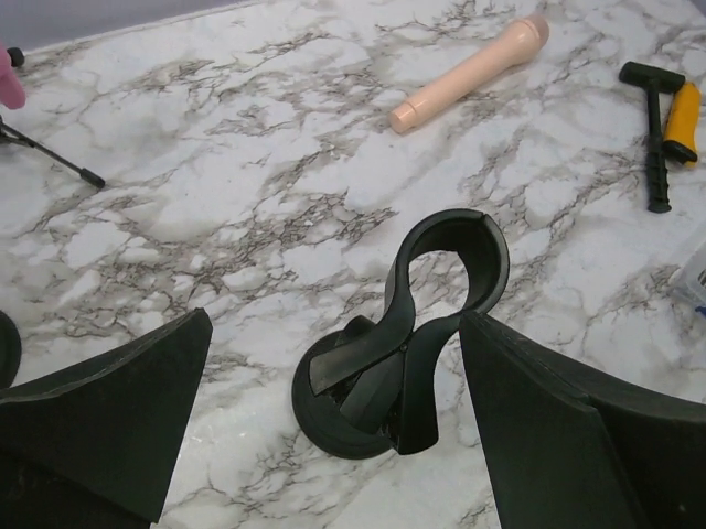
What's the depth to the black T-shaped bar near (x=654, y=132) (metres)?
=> Depth: 0.504 metres.
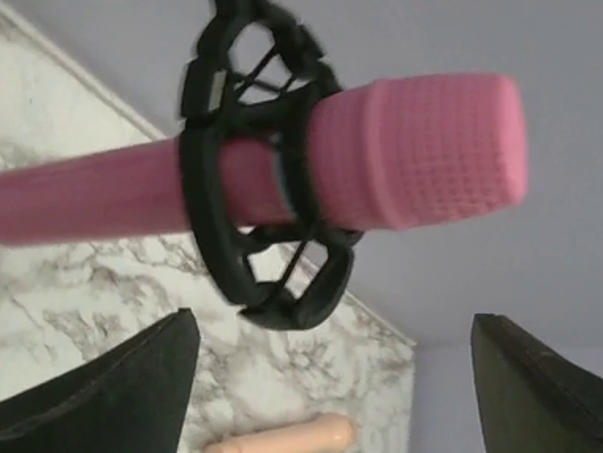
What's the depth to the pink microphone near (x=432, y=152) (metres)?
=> Depth: 0.163 metres.
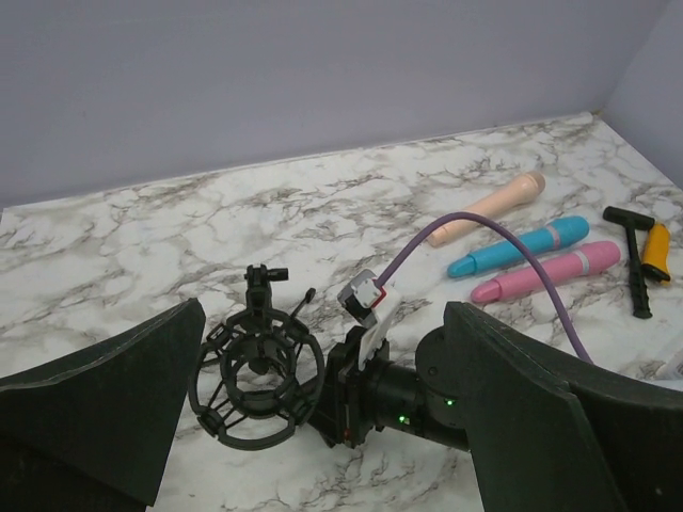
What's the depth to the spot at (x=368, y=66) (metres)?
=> Depth: 0.643 metres.
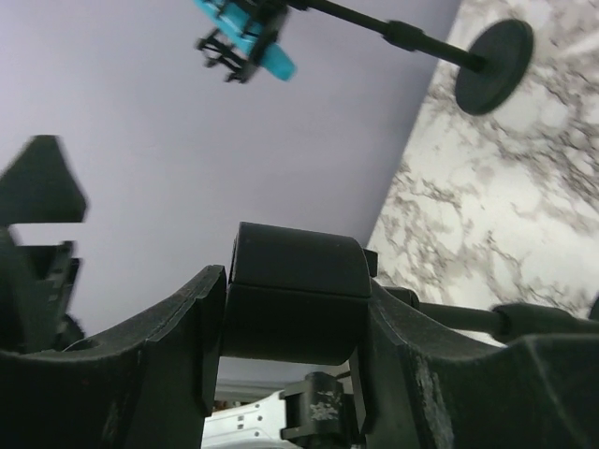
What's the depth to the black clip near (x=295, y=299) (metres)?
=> Depth: 0.099 metres.
